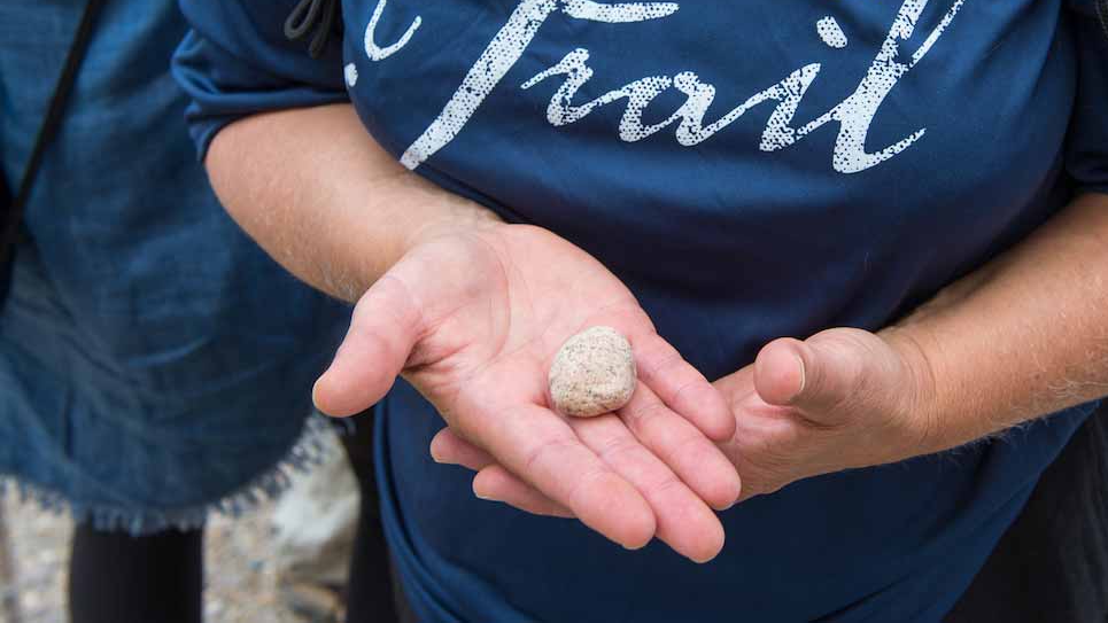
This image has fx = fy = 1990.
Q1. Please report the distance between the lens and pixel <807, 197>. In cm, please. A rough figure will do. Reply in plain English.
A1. It's roughly 73 cm from the lens.

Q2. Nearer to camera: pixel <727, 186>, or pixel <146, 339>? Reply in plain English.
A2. Going with pixel <727, 186>.

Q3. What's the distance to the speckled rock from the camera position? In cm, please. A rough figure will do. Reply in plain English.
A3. Maybe 73 cm.

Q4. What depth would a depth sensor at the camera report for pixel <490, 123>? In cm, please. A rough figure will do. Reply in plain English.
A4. Looks like 76 cm.

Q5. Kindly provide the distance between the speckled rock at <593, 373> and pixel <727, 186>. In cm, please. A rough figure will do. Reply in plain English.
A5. They're about 8 cm apart.

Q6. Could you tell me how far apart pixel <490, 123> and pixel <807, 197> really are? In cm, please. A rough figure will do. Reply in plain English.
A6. Approximately 13 cm.

